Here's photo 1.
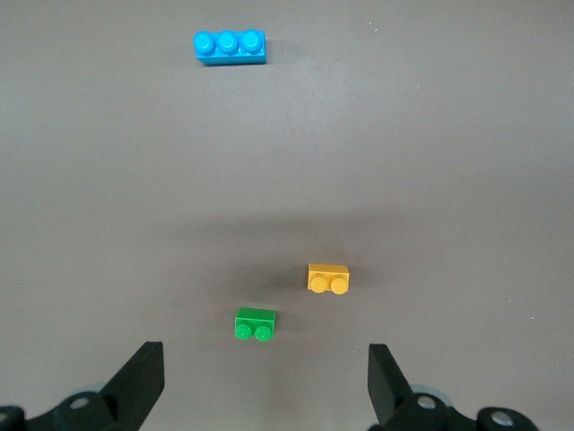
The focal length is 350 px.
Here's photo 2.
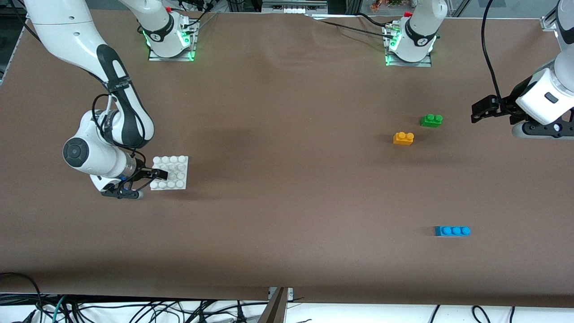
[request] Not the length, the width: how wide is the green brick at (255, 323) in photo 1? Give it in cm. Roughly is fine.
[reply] 6 centimeters
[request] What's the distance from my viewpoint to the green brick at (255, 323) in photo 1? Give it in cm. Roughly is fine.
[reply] 55 centimeters
